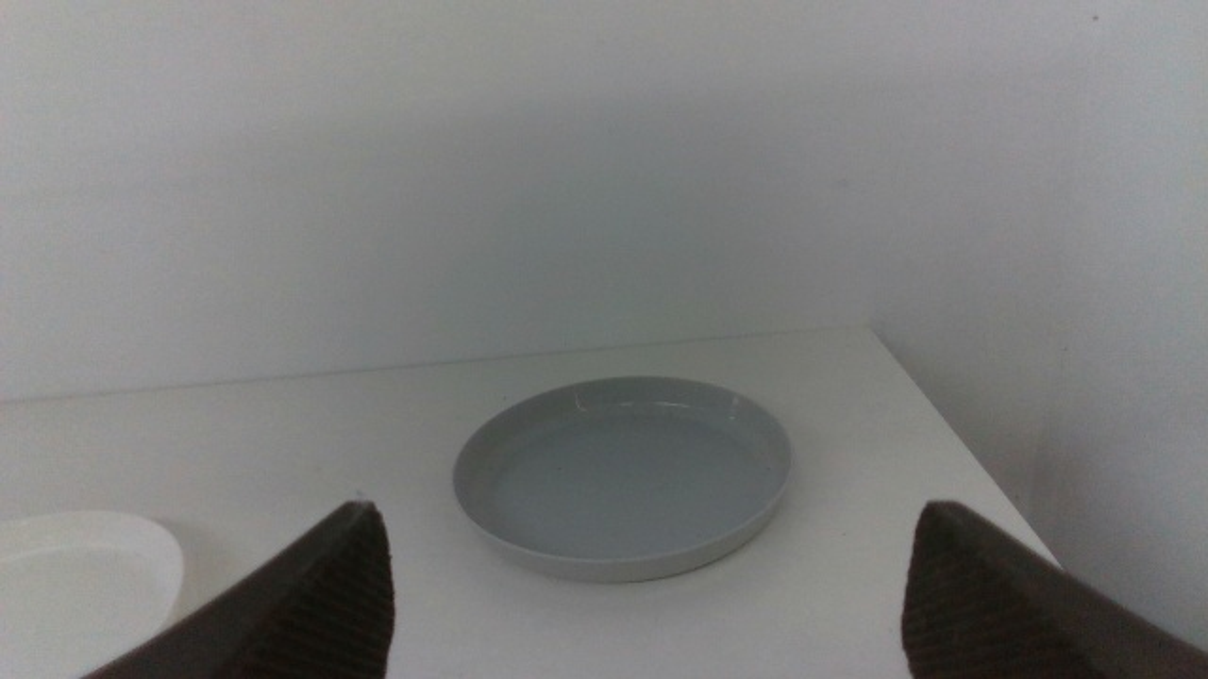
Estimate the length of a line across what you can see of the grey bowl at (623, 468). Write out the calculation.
Actual size: about 18.2 cm
Edges: (453, 479), (788, 479)
Apparent size = 788 - 453 = 335 px
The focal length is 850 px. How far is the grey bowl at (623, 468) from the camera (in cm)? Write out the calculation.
Depth = focal length * actual size / apparent size = 850 * 18.2 / 335 = 46.2 cm
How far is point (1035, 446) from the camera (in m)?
0.713
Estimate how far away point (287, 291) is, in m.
0.637
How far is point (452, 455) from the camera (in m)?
0.531
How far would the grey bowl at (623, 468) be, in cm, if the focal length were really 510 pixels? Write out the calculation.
Depth = focal length * actual size / apparent size = 510 * 18.2 / 335 = 27.7 cm
